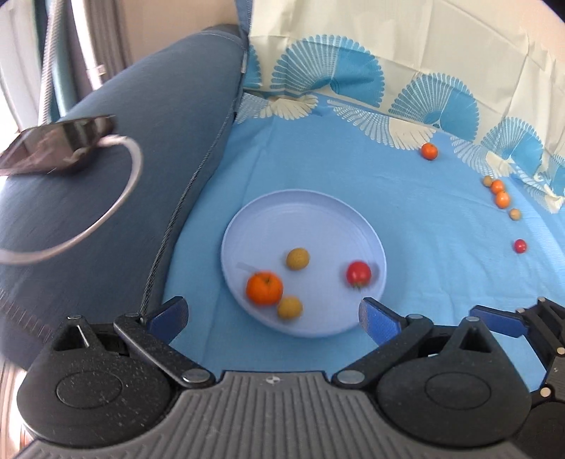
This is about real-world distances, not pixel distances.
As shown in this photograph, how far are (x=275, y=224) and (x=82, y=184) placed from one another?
0.234 metres

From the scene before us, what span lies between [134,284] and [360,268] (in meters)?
0.246

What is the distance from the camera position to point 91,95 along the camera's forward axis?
0.821 feet

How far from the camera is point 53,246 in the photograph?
143 millimetres

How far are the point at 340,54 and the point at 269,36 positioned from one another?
0.522ft

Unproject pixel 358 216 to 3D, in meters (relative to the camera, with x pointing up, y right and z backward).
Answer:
(0.028, 0.113, -0.342)

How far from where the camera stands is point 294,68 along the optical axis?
49.4 centimetres

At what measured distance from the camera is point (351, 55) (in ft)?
1.512

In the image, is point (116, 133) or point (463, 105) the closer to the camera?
point (116, 133)

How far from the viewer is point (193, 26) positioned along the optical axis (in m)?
0.599

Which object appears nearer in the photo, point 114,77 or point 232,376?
point 232,376

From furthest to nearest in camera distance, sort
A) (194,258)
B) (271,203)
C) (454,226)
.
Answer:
(454,226)
(271,203)
(194,258)

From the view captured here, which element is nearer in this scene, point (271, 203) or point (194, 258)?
point (194, 258)

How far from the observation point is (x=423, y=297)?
30.7 cm

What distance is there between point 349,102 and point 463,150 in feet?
1.048

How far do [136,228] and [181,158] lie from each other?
0.121 meters

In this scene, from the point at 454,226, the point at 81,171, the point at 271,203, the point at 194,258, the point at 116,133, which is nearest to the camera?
the point at 81,171

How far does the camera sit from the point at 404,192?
0.420m

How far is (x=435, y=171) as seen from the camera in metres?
0.467

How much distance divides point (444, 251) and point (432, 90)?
0.413 m

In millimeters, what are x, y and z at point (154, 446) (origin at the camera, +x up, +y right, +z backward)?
(-41, -23, -35)

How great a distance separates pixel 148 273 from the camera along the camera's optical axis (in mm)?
249

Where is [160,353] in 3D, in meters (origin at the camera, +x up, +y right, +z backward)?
(-0.036, -0.036, -0.070)
